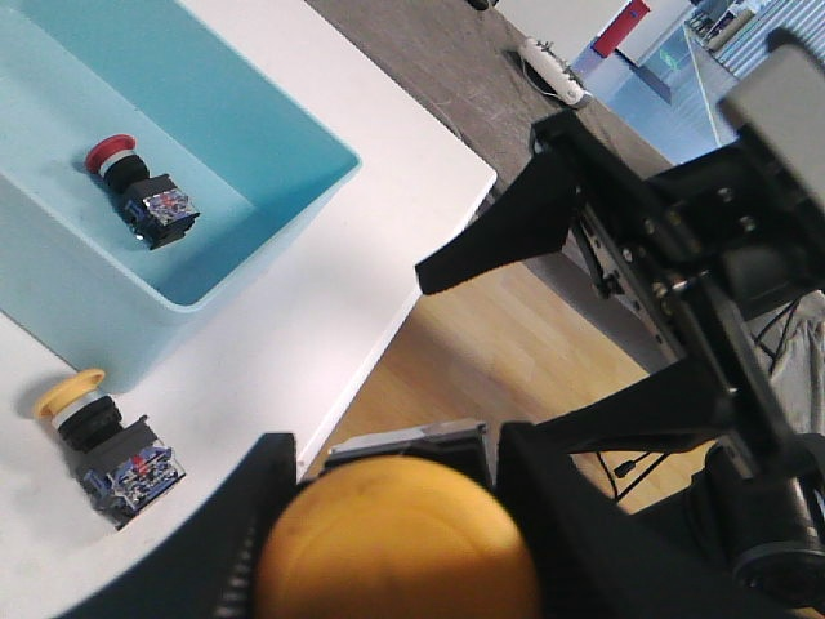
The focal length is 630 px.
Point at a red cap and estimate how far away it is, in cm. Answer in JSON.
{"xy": [119, 142], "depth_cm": 45.3}
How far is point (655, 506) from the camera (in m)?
0.463
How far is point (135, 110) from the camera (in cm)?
54.2
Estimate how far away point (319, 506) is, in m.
0.083
